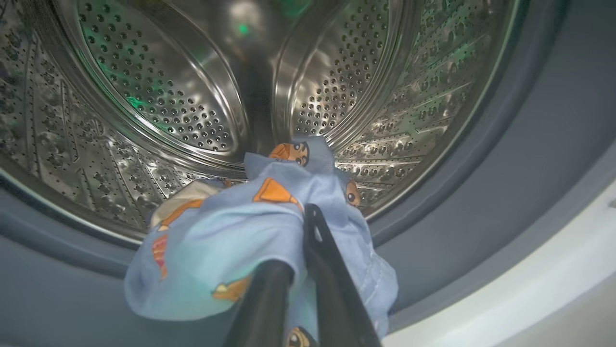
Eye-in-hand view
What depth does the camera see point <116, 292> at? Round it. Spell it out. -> Six inches.
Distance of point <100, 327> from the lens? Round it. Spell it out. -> Five inches.
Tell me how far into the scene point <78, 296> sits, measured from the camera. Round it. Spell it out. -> Five inches.
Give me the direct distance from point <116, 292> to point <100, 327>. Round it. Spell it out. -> One inch.
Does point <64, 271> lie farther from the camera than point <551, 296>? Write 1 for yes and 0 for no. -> 0
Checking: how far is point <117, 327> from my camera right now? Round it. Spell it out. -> Five inches.
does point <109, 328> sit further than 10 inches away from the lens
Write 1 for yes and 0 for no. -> 0
